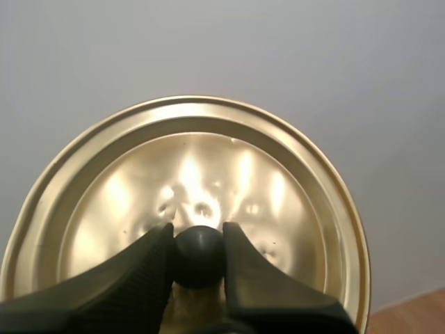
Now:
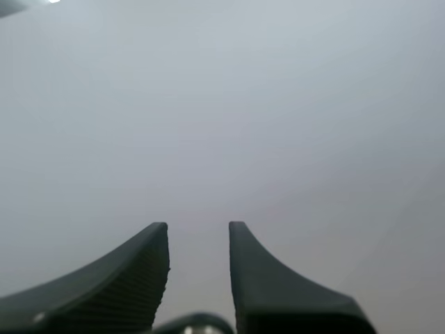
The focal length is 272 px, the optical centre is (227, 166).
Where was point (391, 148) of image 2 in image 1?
[374, 118]
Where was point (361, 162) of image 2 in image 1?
[341, 133]
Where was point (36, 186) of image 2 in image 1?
out of view
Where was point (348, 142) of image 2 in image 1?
[330, 110]
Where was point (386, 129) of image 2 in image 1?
[372, 95]
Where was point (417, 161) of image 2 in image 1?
[399, 133]
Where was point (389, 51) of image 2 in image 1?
out of view
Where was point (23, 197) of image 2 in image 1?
out of view
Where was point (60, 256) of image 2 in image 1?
out of view
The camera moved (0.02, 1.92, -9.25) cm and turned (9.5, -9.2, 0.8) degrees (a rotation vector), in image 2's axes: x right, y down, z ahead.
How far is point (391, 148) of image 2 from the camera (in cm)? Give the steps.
Match in image 1: (374, 118)
Lens distortion: small
Without the rotation = (374, 118) rotated by (-9.5, 9.2, -0.8) degrees = (433, 158)
Disparity in x = 433 - 391 = 42 px
Pixels from centre = 433 - 227 = 206 px
Depth = (focal length * move right - pixels from centre * move ahead) / disparity = (272 * 0.02 - 206 * (-9.25)) / 42 = (5.44 - (-1905.5)) / 42 = 1910.94 / 42 = 45.5 cm
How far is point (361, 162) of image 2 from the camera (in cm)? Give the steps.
Match in image 1: (341, 133)
Lens distortion: small
Without the rotation = (341, 133) rotated by (-9.5, 9.2, -0.8) degrees = (395, 175)
Disparity in x = 395 - 361 = 34 px
Pixels from centre = 395 - 227 = 168 px
Depth = (focal length * move right - pixels from centre * move ahead) / disparity = (272 * 0.02 - 168 * (-9.25)) / 34 = (5.44 - (-1554)) / 34 = 1559.44 / 34 = 45.9 cm
